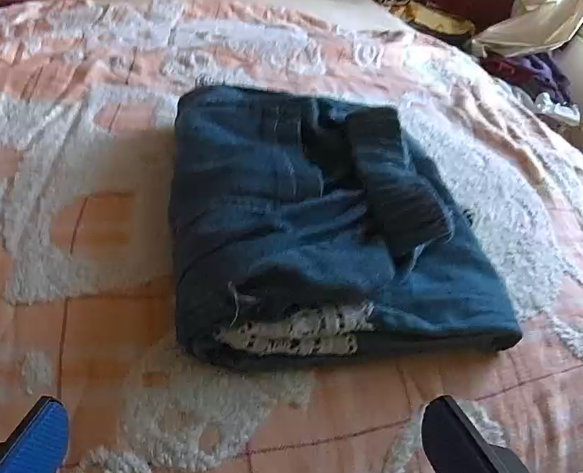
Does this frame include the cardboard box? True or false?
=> False.
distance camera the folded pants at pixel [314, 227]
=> 7.2 inches.
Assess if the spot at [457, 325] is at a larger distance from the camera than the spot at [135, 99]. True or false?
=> False.
